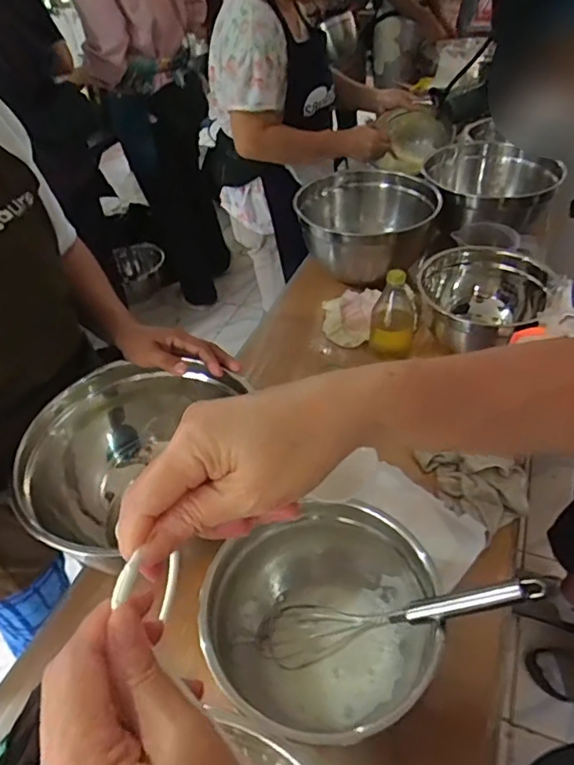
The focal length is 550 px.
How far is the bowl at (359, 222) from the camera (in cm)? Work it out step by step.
Endpoints: (293, 204), (442, 204)
Real span ≈ 27.9 cm
Apparent span = 442 - 293 = 149 px
Depth = focal length × real span / apparent span = 550 × 27.9 / 149 = 103.0 cm
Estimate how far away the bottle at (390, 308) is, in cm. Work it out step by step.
Endpoints: (400, 269), (390, 359)
Real span ≈ 14.1 cm
Apparent span = √((400 - 390)² + (359 - 269)²) = 91 px
Depth = focal length × real span / apparent span = 550 × 14.1 / 91 = 85.2 cm
